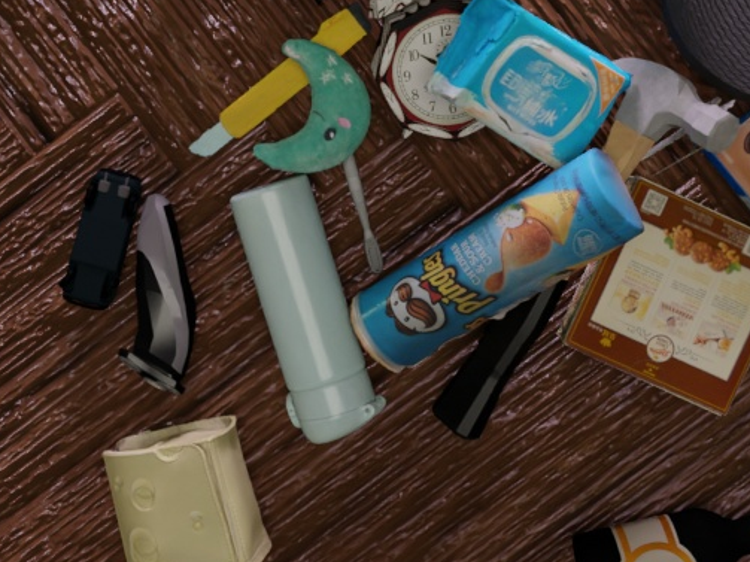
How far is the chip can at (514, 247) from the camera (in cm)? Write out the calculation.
Edges: (361, 346), (627, 186)
Actual span across the view ≈ 23.4 cm
Span in the image = √((627 − 361)² + (346 − 186)²) = 310 px
Focal length ≈ 1370 px
Depth = focal length × actual span ÷ span in the image = 1370 × 23.4 ÷ 310 = 103.4 cm
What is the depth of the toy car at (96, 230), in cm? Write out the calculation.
Edges: (121, 171), (84, 308)
Actual span across the view ≈ 11.3 cm
Span in the image = √((121 − 84)² + (308 − 171)²) = 142 px
Depth = focal length × actual span ÷ span in the image = 1370 × 11.3 ÷ 142 = 109.0 cm
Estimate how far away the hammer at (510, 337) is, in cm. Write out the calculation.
Edges: (669, 68), (471, 439)
Actual span across the view ≈ 32.7 cm
Span in the image = √((669 − 471)² + (439 − 68)²) = 421 px
Depth = focal length × actual span ÷ span in the image = 1370 × 32.7 ÷ 421 = 106.4 cm
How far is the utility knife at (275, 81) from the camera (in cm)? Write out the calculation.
Edges: (200, 155), (362, 12)
Actual span across the view ≈ 17.3 cm
Span in the image = √((362 − 200)² + (155 − 12)²) = 216 px
Depth = focal length × actual span ÷ span in the image = 1370 × 17.3 ÷ 216 = 109.7 cm
